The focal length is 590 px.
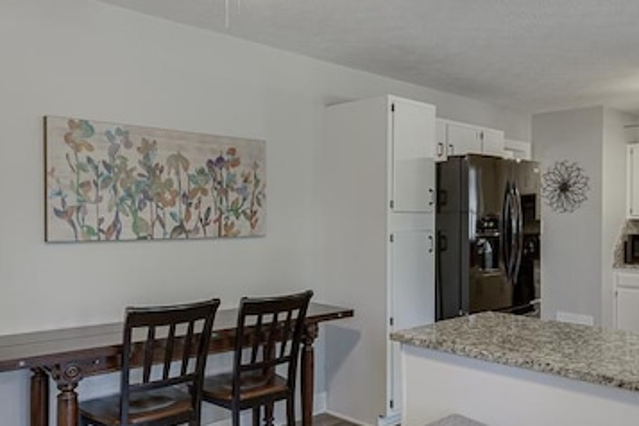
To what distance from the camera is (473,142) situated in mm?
4629

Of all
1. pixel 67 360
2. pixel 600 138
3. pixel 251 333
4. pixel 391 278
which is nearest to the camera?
pixel 67 360

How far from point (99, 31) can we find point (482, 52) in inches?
89.0

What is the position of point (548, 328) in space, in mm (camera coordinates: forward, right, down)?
(2327, 951, 479)

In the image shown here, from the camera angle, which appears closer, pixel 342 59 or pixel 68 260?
pixel 68 260

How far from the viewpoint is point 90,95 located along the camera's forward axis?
3287 millimetres

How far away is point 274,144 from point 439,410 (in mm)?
2262

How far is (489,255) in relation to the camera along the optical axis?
408 cm

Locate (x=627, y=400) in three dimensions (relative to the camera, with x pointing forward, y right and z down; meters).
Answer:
(1.66, 0.93, 0.57)

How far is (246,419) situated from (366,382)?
79 centimetres

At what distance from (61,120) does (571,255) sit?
4.54 metres

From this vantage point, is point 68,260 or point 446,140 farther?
point 446,140

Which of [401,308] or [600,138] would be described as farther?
[600,138]

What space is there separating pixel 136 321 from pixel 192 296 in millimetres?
1015

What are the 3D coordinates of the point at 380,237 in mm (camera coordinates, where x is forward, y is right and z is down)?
(3795, 404, 157)

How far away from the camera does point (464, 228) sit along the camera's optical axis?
13.0ft

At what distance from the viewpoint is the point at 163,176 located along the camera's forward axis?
3.49 meters

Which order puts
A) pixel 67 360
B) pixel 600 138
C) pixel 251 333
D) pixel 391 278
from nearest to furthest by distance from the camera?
pixel 67 360 < pixel 251 333 < pixel 391 278 < pixel 600 138

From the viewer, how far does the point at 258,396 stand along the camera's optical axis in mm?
3137

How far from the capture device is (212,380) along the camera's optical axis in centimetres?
330

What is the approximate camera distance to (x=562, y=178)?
5.63m

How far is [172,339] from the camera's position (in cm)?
272

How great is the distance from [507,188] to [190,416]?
2.61 m
